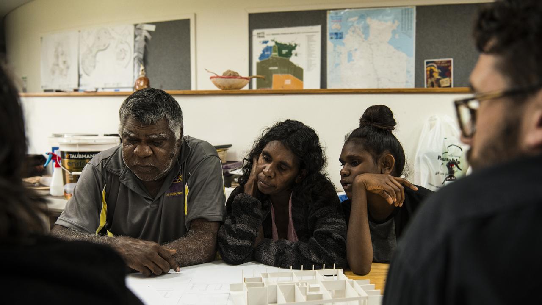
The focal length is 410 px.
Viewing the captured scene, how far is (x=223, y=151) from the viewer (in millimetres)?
2582

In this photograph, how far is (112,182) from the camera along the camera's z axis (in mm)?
1829

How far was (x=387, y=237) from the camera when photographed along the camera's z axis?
5.65 ft

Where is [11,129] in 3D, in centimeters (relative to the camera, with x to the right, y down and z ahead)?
(-29, -3, 46)

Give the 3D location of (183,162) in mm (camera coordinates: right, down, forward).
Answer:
(-404, 48, 1879)

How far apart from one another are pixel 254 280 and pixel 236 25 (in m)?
3.95

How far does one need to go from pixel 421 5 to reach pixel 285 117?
2558 millimetres

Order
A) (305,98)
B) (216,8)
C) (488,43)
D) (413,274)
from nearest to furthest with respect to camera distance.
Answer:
1. (413,274)
2. (488,43)
3. (305,98)
4. (216,8)

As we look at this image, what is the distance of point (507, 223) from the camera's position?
38 cm

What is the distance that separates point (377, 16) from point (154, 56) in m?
2.67

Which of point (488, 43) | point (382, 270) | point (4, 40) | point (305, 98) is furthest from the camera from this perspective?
point (4, 40)

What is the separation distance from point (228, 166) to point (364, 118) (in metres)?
0.96

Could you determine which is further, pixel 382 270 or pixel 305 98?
pixel 305 98

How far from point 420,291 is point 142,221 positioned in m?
1.61

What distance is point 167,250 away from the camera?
148 cm

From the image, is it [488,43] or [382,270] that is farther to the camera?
[382,270]

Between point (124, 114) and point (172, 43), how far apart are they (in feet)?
11.3

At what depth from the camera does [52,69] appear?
219 inches

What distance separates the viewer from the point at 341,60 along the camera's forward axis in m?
4.42

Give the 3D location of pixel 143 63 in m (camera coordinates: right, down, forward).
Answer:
(-1.59, -1.11, 5.10)

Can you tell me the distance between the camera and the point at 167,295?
4.11 feet

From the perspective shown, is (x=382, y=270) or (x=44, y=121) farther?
(x=44, y=121)

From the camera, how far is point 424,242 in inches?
17.0
